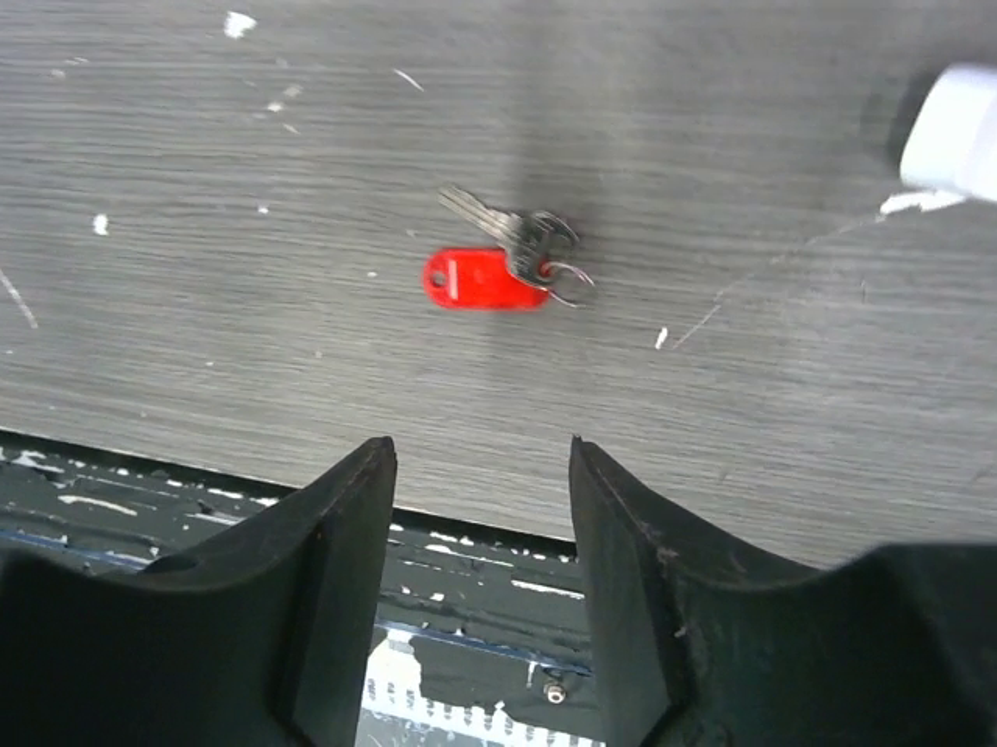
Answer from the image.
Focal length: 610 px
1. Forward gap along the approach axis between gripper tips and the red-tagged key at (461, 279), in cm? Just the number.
8.9
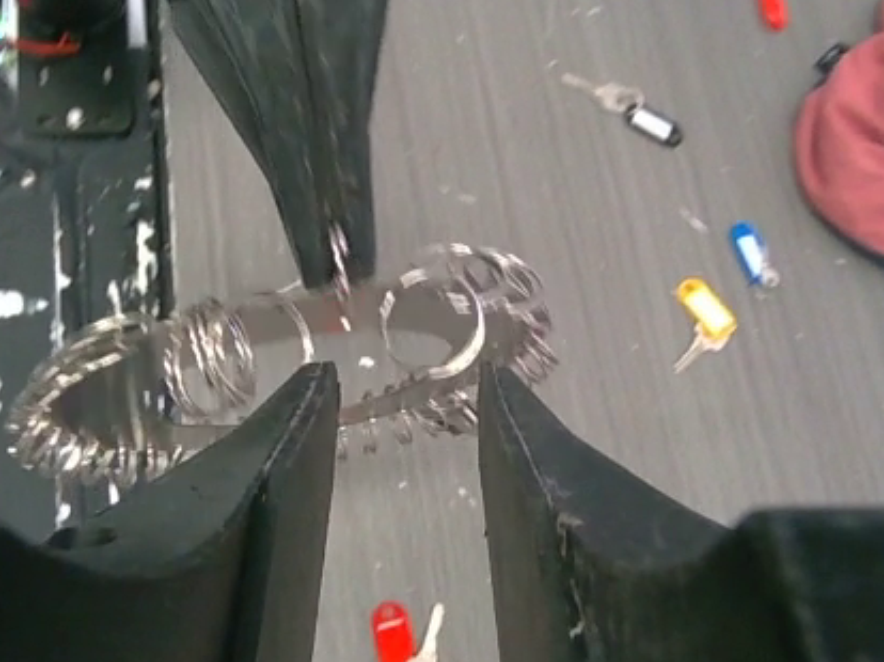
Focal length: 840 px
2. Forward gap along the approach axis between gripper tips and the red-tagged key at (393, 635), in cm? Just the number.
7.1
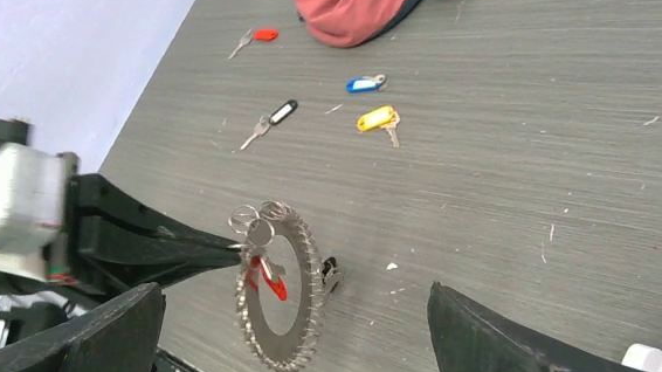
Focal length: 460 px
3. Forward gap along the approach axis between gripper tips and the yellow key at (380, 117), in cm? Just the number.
38.8
